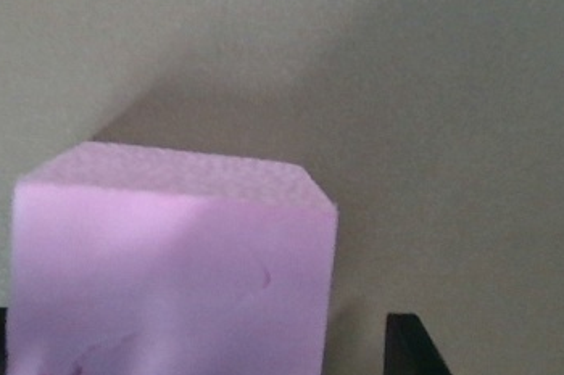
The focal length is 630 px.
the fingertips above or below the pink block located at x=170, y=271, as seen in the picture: Below.
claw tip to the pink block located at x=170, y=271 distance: 0.06 m.
